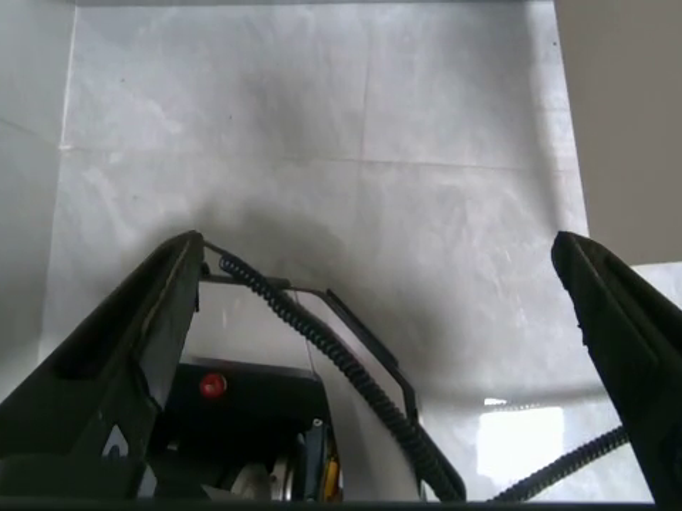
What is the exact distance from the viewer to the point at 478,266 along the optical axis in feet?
2.459

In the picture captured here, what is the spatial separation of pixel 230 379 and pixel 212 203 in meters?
0.386

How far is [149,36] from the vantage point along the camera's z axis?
2.851ft

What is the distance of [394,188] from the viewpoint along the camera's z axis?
77.8 cm

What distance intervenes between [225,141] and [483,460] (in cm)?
68.7

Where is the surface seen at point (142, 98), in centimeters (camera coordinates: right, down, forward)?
(-36.6, -29.1, 86.5)

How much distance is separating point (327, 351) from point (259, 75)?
0.547 m

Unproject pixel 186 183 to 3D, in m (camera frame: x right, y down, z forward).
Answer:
(-0.275, -0.129, 0.839)

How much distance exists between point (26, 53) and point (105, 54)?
129mm

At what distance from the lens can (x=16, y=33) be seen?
77.9 cm

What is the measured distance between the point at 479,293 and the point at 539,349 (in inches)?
4.95

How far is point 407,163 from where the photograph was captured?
77.8cm

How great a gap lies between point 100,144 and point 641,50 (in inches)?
33.64

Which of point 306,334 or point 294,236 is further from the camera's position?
point 294,236

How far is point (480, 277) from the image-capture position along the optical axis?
29.44 inches

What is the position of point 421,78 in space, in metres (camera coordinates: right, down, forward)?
(0.135, -0.298, 0.785)

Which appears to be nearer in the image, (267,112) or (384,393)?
(384,393)

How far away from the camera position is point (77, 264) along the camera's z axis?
864 mm

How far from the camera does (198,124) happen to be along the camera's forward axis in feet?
2.771

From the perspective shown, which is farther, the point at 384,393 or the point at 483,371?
the point at 483,371

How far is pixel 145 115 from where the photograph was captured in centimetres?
86.3
